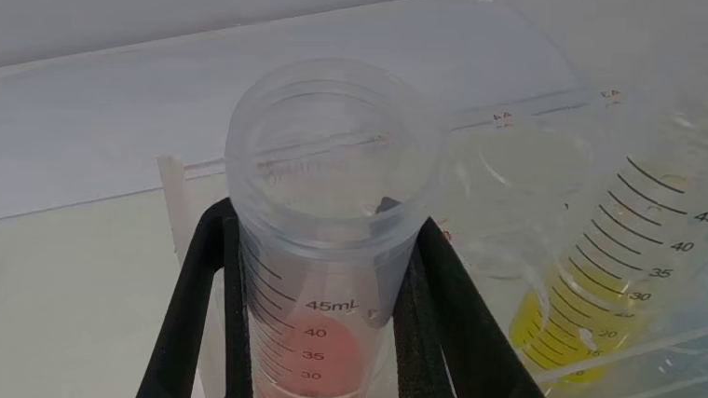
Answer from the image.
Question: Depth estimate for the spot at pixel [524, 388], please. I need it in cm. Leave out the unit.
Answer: 8.1

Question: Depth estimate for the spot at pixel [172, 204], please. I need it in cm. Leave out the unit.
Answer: 24.0

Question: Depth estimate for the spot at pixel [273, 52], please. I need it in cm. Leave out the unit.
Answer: 31.7

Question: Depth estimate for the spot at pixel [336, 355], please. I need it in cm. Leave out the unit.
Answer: 11.7

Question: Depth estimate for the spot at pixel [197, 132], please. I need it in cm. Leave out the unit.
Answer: 27.3

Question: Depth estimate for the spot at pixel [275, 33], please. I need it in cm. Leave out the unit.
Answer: 33.0

